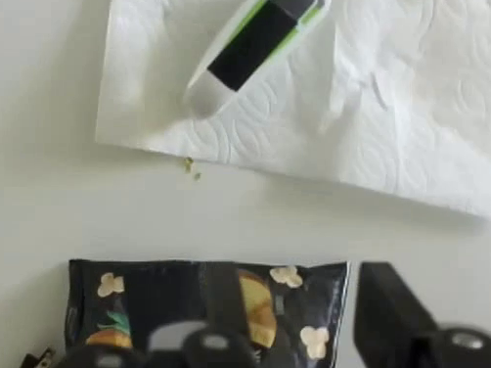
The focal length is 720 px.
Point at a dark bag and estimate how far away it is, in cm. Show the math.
Location: (170, 293)
Edges: (65, 305), (334, 345)
Size in pixels = √((334 − 65)² + (345 − 305)²) = 272 px
True size ≈ 16.6 cm
Distance from the camera = focal length × true size ÷ size in pixels = 720 × 16.6 ÷ 272 = 43.9 cm
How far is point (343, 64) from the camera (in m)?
0.428
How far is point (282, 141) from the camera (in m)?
0.439
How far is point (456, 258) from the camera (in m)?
0.453
